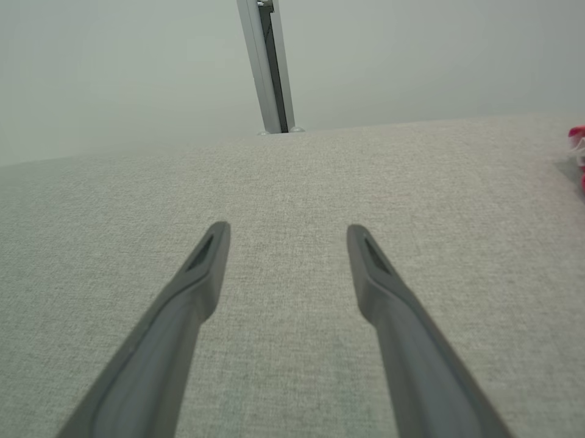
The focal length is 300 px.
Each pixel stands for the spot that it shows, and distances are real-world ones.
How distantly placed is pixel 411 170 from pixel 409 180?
0.017m

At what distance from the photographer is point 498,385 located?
0.408 ft

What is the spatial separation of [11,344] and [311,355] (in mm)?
183

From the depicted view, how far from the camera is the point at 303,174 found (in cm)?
27.3

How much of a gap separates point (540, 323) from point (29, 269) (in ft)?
1.099

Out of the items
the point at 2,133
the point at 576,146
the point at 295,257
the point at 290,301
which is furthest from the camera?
the point at 2,133

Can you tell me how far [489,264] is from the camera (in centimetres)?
17.0

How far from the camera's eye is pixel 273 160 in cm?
30.6

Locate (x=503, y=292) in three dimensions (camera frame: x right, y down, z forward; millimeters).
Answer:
(111, 39, 155)

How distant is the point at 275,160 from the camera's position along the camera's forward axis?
1.004ft

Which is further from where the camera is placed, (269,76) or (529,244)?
(269,76)

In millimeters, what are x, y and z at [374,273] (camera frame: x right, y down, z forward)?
(23, 15, 85)

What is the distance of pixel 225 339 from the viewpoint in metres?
0.158

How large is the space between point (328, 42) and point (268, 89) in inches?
6.00

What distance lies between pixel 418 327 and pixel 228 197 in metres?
0.213

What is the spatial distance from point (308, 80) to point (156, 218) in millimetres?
480

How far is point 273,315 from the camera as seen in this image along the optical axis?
0.538ft

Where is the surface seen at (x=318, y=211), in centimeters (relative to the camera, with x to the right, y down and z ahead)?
(2.0, -0.6, 22.6)

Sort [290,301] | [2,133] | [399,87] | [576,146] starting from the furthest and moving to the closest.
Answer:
[2,133] → [399,87] → [576,146] → [290,301]

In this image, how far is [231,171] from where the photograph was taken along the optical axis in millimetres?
297

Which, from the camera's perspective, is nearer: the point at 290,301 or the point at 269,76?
the point at 290,301

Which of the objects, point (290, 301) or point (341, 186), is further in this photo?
point (341, 186)

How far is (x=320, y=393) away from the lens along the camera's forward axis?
0.435 feet
